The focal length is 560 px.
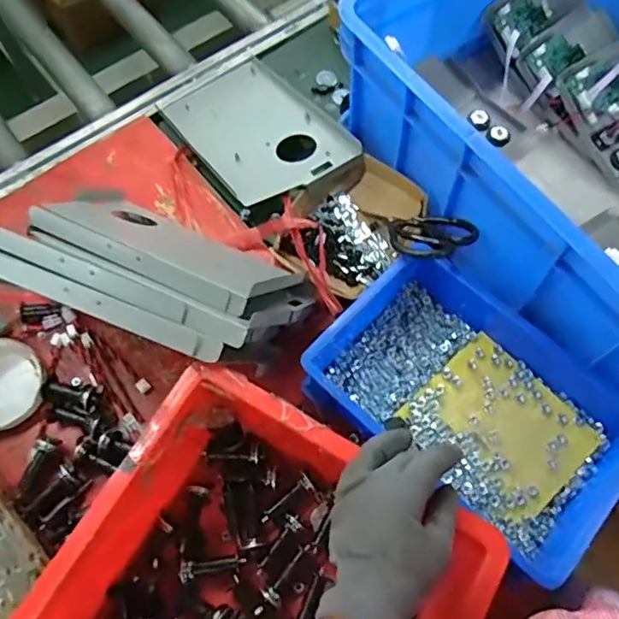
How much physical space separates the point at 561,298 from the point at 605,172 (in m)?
0.275

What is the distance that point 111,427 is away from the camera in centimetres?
61.4

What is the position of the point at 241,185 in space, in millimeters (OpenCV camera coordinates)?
(-86, -156, 709)

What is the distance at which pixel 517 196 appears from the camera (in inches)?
20.42

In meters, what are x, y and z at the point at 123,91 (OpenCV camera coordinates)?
(-0.365, -0.427, 1.100)

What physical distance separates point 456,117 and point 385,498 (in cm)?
36.2

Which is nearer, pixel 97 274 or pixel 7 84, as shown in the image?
pixel 97 274

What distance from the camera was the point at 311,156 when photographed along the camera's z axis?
714 mm

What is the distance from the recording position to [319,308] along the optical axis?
2.113 feet

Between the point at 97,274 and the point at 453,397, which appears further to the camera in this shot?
the point at 453,397

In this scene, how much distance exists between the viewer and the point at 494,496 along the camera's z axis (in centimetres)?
56.0

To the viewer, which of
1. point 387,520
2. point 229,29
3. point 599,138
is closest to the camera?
point 387,520

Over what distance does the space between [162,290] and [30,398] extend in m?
0.253

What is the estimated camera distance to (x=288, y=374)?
0.632 meters

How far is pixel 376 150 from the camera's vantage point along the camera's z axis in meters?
0.715

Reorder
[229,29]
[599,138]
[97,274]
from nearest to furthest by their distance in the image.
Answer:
[97,274], [599,138], [229,29]

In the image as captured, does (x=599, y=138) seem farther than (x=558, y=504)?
Yes

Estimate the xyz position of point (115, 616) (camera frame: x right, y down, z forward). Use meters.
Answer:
(-0.182, 0.288, 0.526)

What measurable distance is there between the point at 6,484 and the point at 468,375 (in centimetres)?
50.8

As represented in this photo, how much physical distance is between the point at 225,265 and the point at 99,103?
381 millimetres

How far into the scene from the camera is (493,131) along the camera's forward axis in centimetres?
73.7

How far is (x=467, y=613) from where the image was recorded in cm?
43.9

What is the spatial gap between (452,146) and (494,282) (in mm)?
161
